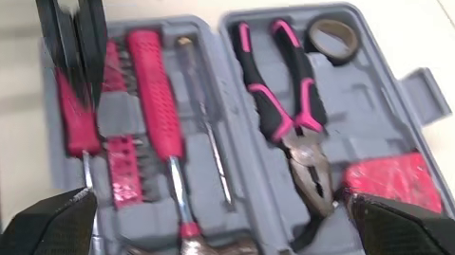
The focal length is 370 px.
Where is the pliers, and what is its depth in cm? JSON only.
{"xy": [295, 135], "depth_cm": 25.2}
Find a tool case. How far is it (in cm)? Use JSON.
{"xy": [378, 112], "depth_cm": 27.2}
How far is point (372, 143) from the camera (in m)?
0.260
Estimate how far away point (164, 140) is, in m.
0.237
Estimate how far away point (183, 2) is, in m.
0.304
